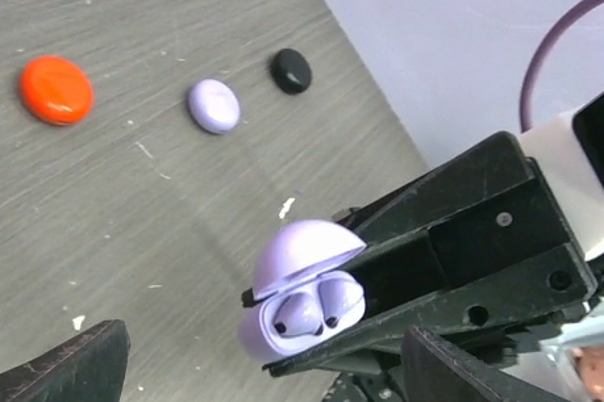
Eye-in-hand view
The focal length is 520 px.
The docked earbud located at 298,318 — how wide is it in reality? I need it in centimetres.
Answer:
1.6 cm
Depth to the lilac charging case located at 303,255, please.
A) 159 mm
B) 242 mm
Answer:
A
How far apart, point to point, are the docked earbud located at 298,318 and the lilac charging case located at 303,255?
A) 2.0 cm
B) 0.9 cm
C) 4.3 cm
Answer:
A
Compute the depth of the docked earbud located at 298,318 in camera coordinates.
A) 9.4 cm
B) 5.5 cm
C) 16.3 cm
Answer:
C
